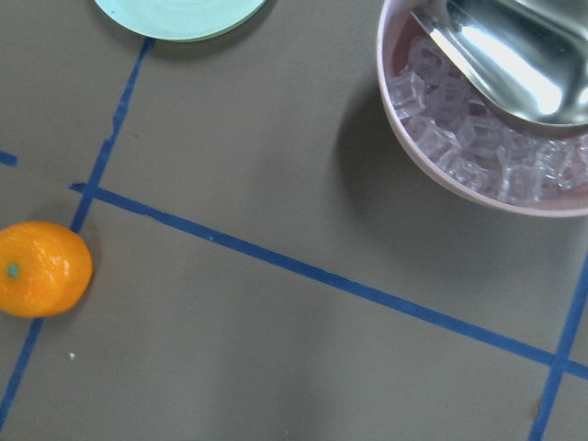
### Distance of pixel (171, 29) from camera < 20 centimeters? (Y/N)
N

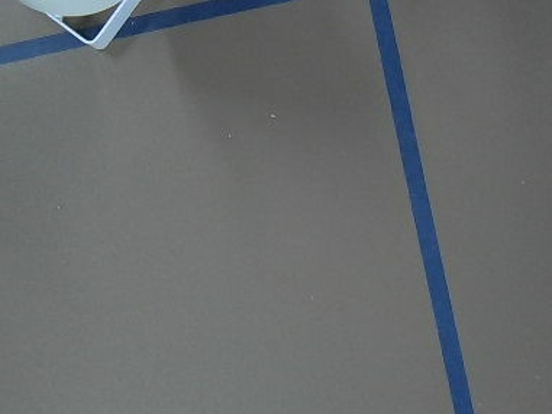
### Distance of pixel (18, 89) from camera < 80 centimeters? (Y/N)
Y

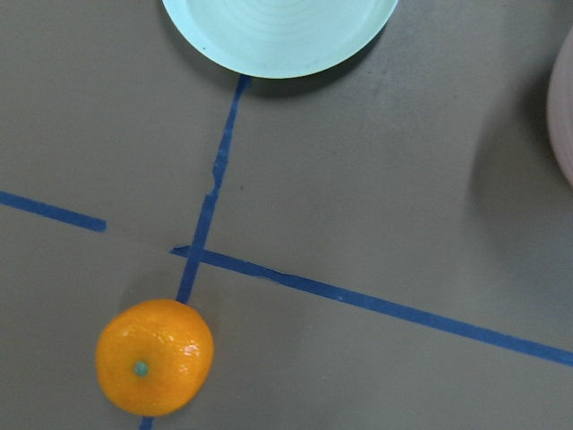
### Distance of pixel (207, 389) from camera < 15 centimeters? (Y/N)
N

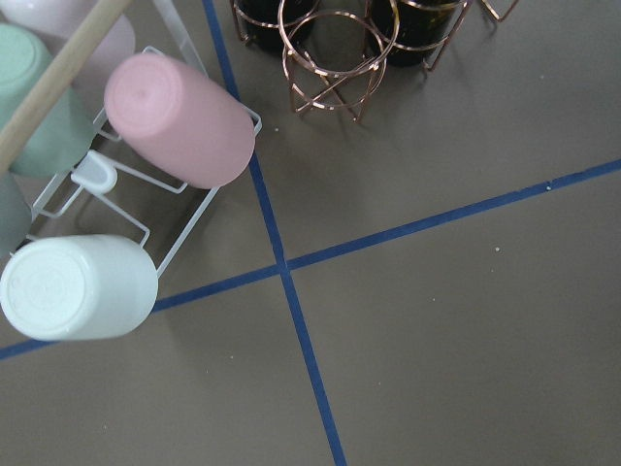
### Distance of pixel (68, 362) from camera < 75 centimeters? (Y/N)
Y

